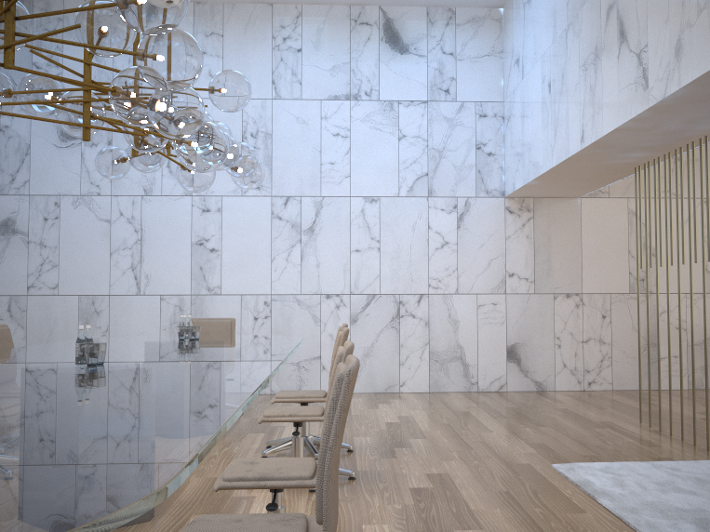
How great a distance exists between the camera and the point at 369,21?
1065cm

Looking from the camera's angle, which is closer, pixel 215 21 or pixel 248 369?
pixel 248 369

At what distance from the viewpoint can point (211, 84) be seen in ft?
17.9

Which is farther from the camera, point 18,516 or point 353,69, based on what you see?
point 353,69

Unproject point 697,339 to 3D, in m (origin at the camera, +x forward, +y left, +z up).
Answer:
(10.57, -4.46, -0.95)

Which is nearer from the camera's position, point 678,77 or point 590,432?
point 678,77

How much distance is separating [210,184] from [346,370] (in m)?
3.82

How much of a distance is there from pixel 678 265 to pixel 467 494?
10.1 feet

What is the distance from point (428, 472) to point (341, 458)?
0.80 meters

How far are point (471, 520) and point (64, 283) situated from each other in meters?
7.45

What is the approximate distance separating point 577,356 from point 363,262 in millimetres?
3012

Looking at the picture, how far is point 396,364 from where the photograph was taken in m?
10.5

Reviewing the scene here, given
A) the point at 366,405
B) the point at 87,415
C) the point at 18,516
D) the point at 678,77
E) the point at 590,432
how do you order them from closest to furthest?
the point at 18,516 < the point at 87,415 < the point at 678,77 < the point at 590,432 < the point at 366,405

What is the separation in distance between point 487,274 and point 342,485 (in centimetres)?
568

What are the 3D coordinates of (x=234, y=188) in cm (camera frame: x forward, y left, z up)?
(1054, 152, 99)

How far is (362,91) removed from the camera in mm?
10623

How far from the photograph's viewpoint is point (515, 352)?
1052cm

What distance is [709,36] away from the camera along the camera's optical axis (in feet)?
15.3

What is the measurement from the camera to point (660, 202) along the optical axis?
7238 millimetres

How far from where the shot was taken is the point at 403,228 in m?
10.6

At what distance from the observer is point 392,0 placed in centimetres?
1048

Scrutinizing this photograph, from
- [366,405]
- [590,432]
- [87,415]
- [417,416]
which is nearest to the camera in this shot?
[87,415]

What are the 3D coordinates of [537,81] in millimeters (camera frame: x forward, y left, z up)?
(8829, -1976, 2001)
